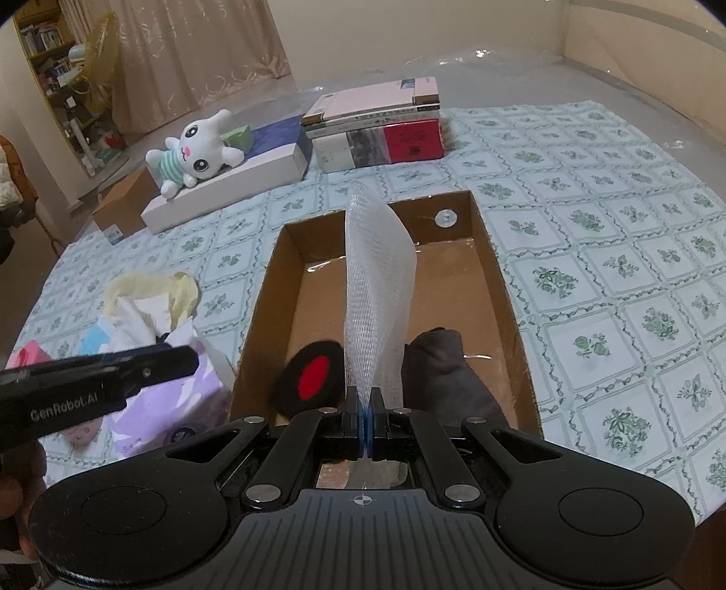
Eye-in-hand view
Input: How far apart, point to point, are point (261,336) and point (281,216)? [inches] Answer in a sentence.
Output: As the crow flies, point (261,336) to point (281,216) is 10.5 inches.
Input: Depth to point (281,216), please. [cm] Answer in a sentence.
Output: Along the camera's viewing axis, point (281,216) is 49.5 centimetres out.
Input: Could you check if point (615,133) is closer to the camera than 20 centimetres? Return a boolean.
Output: false
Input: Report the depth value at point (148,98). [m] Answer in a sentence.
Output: In camera coordinates, point (148,98) has a depth of 1.533 metres.
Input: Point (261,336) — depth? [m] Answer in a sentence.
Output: The estimated depth of point (261,336) from the camera is 0.291 metres.
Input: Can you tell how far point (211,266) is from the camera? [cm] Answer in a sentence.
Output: Along the camera's viewing axis, point (211,266) is 46.8 centimetres out.
